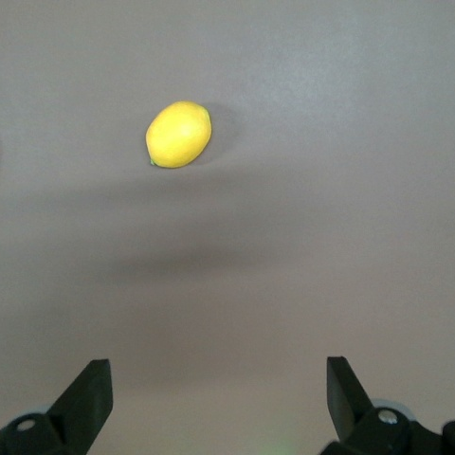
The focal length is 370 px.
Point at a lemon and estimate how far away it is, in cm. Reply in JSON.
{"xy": [179, 133], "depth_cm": 39.9}
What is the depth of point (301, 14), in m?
0.422
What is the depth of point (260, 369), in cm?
54.6
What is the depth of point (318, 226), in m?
0.488
